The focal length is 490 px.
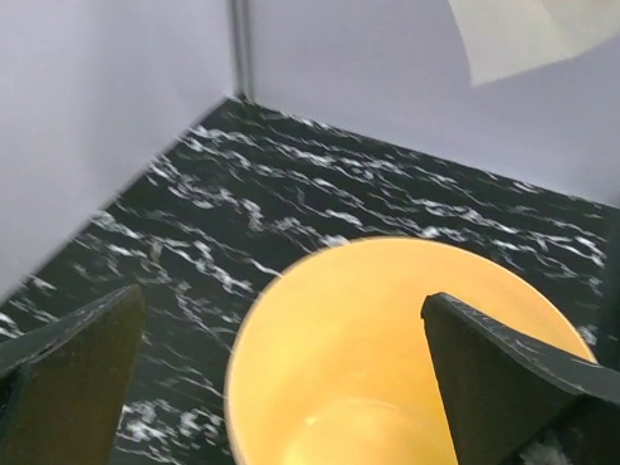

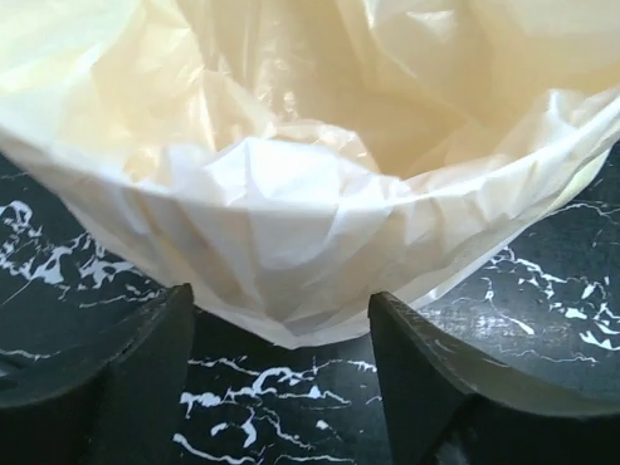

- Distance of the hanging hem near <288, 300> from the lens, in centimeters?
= 13.8
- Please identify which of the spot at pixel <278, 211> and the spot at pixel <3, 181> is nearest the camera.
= spot at pixel <278, 211>
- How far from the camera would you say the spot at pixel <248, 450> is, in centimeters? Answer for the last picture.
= 31.4
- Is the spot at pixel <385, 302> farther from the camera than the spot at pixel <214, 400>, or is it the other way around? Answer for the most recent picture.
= spot at pixel <214, 400>
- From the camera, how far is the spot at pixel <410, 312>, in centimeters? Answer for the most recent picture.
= 12.6
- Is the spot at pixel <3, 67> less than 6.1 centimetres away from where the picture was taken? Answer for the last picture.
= no
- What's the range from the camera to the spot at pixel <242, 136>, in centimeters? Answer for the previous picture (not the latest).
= 88.6
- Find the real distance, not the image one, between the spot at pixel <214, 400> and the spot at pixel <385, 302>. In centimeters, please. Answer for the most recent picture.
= 22.6
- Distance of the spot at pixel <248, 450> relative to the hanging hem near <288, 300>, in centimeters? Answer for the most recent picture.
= 21.8
